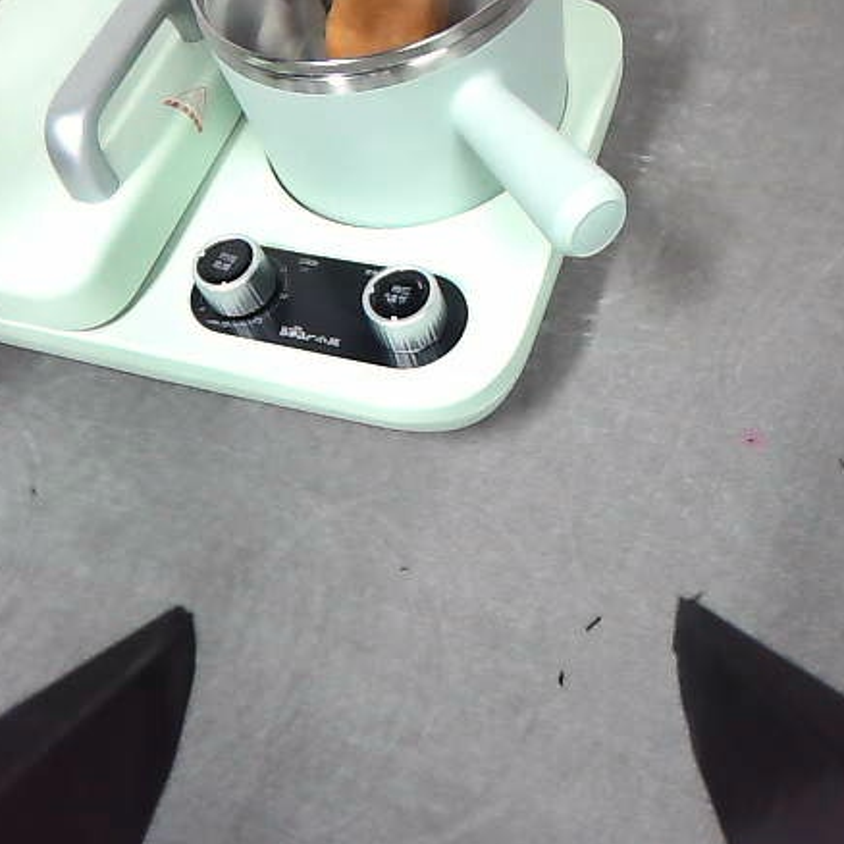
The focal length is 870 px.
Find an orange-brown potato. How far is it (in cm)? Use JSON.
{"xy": [386, 4], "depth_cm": 36.5}
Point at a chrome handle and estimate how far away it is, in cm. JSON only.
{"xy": [155, 2], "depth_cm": 40.8}
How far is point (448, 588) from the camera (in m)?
0.375
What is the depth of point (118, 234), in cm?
39.9
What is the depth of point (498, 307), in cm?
37.4
